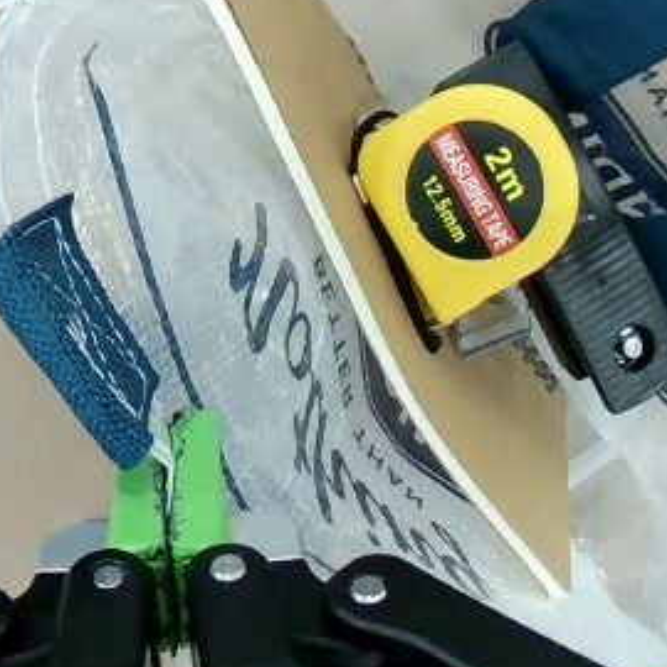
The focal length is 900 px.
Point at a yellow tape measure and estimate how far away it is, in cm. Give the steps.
Location: (468, 179)
Edge pixels: (390, 238), (565, 140)
Size in pixels = sqrt((565 - 390)^2 + (238 - 140)^2) = 201 px
Real size ≈ 4.9 cm
Distance = focal length * real size / size in pixels = 900 * 4.9 / 201 = 21.9 cm
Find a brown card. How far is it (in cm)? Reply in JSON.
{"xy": [522, 458], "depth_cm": 22.5}
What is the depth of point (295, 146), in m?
0.19
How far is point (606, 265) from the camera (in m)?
0.23
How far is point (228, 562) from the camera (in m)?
0.11
